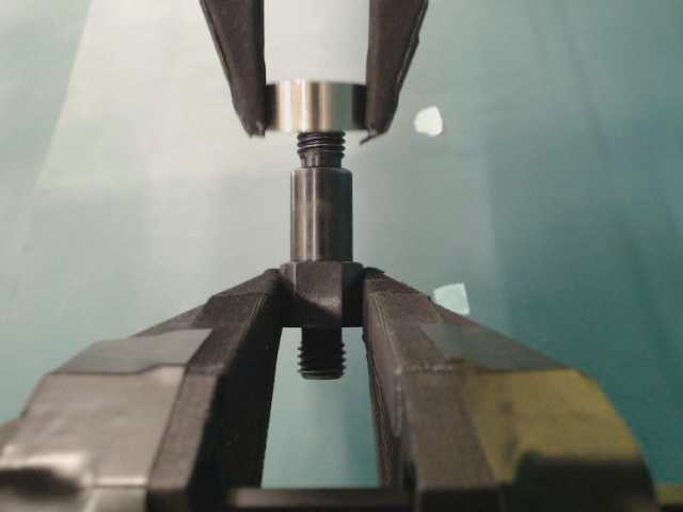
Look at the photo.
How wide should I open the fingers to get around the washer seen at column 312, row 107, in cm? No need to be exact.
Roughly 1cm.
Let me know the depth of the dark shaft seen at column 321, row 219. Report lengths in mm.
Estimated at 156mm.
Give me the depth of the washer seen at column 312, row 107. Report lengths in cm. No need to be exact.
I'd estimate 15cm.
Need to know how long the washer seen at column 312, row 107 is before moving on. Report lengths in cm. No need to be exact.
That's around 2cm.
